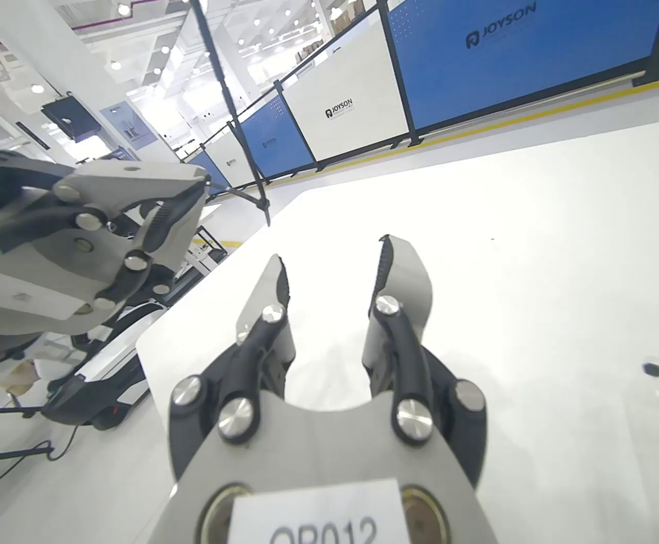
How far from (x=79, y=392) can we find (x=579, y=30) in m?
3.52

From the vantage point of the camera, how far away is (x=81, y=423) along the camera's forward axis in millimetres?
1214

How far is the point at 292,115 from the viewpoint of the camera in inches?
112.10

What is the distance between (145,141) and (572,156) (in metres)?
5.86

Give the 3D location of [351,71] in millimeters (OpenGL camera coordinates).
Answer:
(173, 1789, -2190)

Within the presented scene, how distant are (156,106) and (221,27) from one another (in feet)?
6.99

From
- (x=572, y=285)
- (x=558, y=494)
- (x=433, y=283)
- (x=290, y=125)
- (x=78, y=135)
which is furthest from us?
(x=78, y=135)

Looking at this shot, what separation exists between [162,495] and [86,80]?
5.70m

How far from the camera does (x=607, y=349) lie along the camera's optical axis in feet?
0.51

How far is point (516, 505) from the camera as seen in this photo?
0.12 m

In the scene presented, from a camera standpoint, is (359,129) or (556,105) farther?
(359,129)

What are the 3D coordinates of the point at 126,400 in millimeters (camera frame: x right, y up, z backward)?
(-1217, -824, -1339)

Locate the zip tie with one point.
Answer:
(246, 198)

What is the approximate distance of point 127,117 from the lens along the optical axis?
402.2cm

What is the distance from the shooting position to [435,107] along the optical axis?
2073mm

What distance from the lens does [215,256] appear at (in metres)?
2.41

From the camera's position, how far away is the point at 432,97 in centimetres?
202.6

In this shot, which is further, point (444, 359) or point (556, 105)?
point (556, 105)
